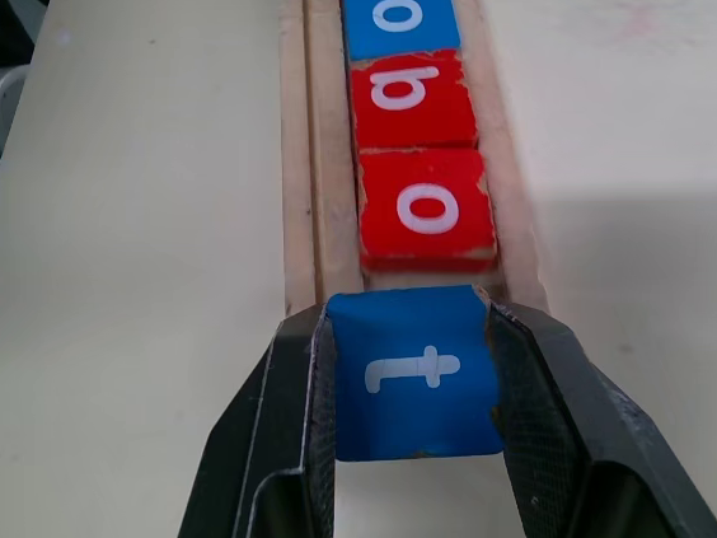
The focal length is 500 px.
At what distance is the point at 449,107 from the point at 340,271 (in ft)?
0.164

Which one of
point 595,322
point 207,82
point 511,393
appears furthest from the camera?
point 207,82

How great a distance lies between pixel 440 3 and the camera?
14.2 cm

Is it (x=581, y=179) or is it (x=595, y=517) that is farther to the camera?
(x=581, y=179)

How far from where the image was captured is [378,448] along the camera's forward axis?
8.7 cm

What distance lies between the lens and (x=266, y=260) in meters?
0.123

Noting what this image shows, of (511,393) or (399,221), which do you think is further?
(399,221)

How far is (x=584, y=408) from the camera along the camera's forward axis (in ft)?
0.203

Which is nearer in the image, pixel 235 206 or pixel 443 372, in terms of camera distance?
pixel 443 372

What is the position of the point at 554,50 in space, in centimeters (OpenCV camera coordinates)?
(5.5, -6.1, 14.0)

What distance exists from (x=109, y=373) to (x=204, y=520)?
76 millimetres

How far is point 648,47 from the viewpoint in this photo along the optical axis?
139 mm

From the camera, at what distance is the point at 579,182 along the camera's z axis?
12.3 centimetres

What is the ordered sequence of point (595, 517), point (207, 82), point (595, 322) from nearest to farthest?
point (595, 517), point (595, 322), point (207, 82)

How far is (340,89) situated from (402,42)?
0.021 meters

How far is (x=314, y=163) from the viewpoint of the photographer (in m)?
0.131

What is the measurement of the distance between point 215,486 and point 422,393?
42 millimetres

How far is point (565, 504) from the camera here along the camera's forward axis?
6.0cm

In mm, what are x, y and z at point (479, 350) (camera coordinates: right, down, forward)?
(22, 15, 92)

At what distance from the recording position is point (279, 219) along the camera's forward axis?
0.418 ft

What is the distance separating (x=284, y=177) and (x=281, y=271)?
0.026 m

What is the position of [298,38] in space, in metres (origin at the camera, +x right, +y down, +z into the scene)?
(-0.017, -0.067, 0.148)

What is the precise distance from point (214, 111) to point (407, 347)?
9.3 cm
